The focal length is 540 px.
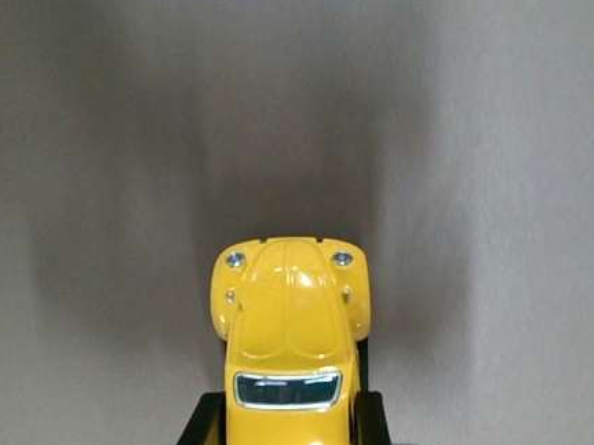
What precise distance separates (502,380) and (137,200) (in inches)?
5.08

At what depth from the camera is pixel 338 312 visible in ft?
0.458

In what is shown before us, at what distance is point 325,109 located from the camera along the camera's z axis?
6.28 inches

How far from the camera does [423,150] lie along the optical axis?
0.522ft

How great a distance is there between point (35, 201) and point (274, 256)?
0.083 meters

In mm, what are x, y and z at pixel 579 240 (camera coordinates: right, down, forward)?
(87, 5, 158)

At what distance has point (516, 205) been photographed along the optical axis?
15.9cm

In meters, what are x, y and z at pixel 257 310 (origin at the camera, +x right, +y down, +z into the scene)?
(-0.010, 0.023, 0.139)

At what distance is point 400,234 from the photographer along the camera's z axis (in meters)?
0.163

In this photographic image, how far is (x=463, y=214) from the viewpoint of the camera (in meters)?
0.160

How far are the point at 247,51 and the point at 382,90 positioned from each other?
41mm

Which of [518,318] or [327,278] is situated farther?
[518,318]

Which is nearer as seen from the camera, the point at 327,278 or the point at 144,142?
the point at 327,278

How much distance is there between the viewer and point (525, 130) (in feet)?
0.509

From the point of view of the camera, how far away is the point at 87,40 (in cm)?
16.4

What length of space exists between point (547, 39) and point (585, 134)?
0.099ft

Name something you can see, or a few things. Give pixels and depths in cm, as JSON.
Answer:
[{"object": "car", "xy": [285, 374], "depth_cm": 13.3}]
